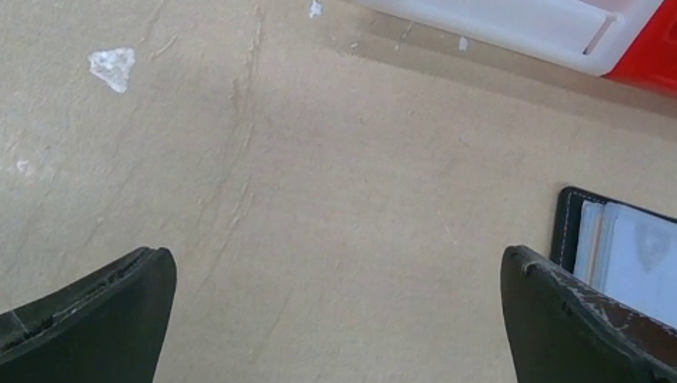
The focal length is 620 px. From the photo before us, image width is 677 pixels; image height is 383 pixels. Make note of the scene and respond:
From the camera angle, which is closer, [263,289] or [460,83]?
[263,289]

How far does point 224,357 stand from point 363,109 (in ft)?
0.375

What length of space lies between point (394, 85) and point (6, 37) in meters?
0.151

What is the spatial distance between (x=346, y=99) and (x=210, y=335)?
109 millimetres

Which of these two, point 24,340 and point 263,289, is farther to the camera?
point 263,289

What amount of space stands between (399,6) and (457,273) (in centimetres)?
11.7

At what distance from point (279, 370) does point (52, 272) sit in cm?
9.1

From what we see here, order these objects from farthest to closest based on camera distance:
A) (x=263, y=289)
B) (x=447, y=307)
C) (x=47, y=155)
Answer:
(x=447, y=307), (x=263, y=289), (x=47, y=155)

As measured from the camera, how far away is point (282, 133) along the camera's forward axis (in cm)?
25.0

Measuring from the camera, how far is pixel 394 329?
26.0cm

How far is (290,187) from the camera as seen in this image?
0.250 m

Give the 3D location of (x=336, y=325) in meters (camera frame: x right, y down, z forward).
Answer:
(-0.001, 0.054, 0.253)

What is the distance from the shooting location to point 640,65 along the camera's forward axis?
10.36 inches

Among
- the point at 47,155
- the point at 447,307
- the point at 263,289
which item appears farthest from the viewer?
the point at 447,307

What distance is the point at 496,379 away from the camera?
0.272m

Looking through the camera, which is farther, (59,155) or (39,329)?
(59,155)

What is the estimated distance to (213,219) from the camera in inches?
9.46

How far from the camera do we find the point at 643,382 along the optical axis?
75 mm

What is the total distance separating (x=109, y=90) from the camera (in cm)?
23.2

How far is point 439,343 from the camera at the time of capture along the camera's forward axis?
10.45 inches

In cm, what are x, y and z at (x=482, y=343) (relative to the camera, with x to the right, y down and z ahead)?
(6.4, 6.7, 27.2)

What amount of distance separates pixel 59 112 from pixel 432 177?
15.1 cm

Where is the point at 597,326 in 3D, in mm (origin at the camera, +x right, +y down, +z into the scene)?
(40, 21, 93)
